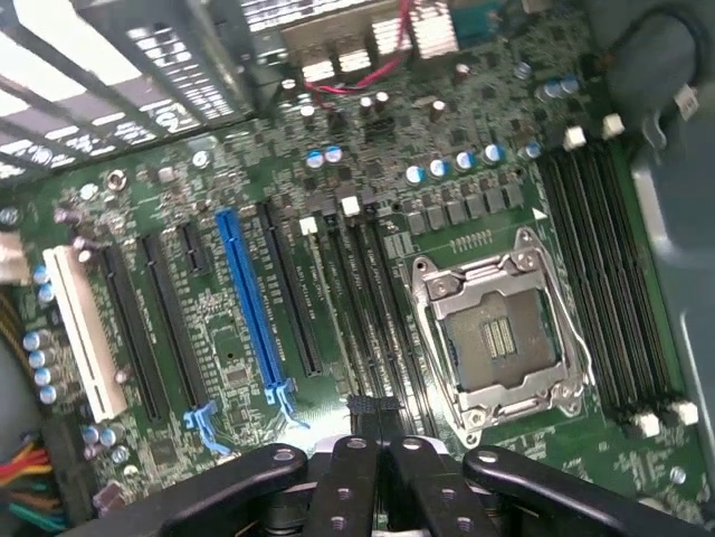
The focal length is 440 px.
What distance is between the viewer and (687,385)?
23.0 cm

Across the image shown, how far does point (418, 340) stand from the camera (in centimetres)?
22.6

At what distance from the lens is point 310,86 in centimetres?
21.6

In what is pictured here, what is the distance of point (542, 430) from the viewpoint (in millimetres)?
231

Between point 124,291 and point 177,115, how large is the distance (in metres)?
0.088

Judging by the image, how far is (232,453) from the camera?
226 millimetres

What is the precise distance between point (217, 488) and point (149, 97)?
0.152 meters

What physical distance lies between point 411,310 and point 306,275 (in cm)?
5.6

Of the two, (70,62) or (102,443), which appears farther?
(102,443)

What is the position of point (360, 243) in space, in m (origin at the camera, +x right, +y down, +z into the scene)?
(0.002, -0.015, 0.221)

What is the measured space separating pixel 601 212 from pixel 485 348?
0.302 ft

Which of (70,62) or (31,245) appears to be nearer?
(70,62)

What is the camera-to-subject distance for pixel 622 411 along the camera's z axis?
22.1 cm

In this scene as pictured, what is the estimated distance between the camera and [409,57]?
20.6 cm

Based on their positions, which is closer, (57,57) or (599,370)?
(57,57)

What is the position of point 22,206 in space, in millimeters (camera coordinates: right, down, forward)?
(-168, -34, 219)

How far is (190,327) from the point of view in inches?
8.81
